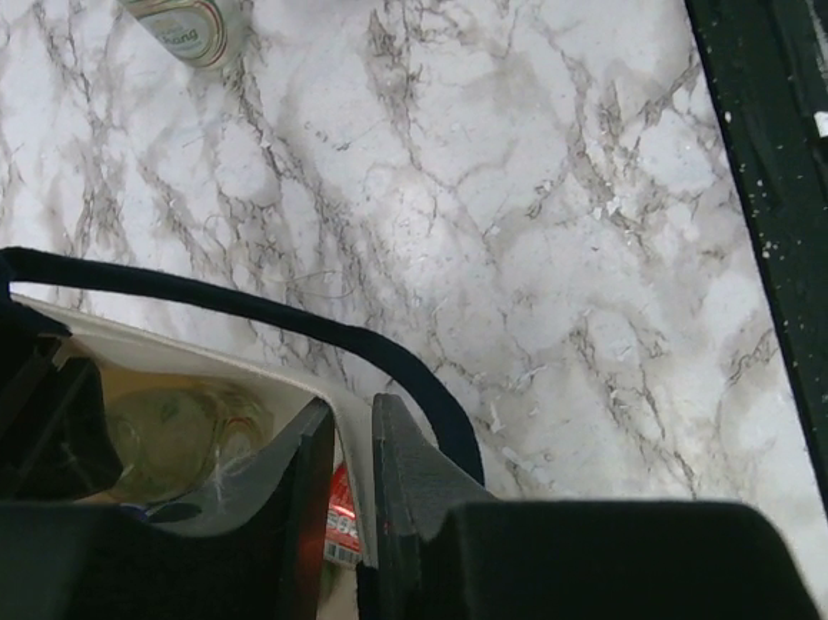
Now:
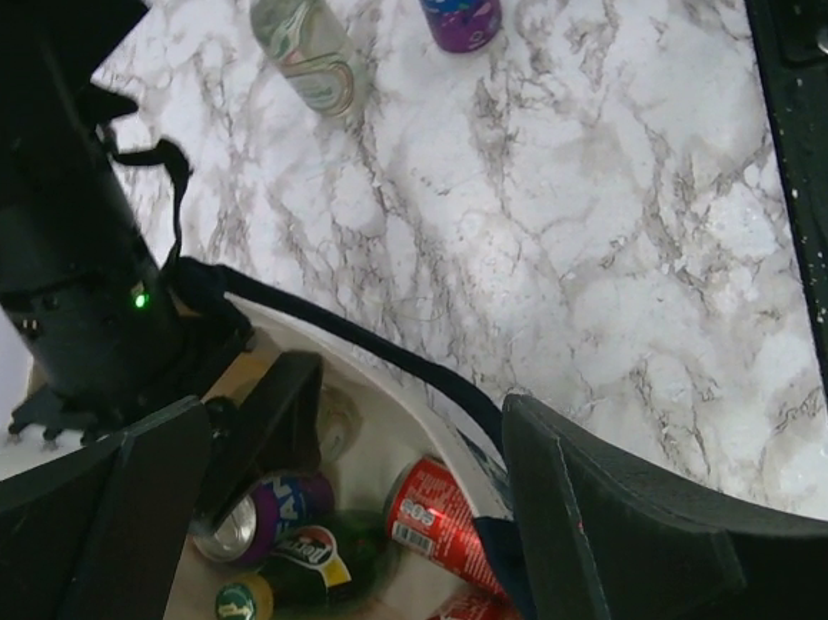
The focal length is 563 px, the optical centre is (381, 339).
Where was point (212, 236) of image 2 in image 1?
[79, 222]
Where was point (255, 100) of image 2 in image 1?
[113, 56]
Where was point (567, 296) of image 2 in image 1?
[492, 254]
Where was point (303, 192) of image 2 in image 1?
[181, 160]
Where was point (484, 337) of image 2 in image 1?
[404, 310]
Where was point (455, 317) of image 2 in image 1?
[369, 290]
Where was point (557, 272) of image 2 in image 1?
[479, 227]
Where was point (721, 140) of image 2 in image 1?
[645, 63]
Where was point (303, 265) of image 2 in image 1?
[190, 246]
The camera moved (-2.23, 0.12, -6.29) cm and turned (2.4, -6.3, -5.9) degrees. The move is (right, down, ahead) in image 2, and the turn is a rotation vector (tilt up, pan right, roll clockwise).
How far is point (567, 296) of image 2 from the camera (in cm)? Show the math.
Match in image 1: (492, 254)
Lens distortion: small
Without the rotation = (492, 254) rotated by (-2.4, 6.3, 5.9) degrees = (564, 291)
Parallax in y = 291 - 296 = -5 px, too small to triangulate
Depth by eye ≈ 43.9 cm
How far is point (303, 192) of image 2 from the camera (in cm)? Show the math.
Match in image 1: (181, 160)
Lens distortion: small
Without the rotation = (181, 160) rotated by (-2.4, 6.3, 5.9) degrees = (267, 175)
Parallax in x = 267 - 303 = -36 px
Pixels from centre = 267 - 381 = -114 px
Depth = (focal length * move right - pixels from centre * move ahead) / parallax = (563 * (-2.23) - (-114) * (-6.29)) / (-36) = (-1255.49 - 717.06) / (-36) = -1972.55 / (-36) = 54.8 cm
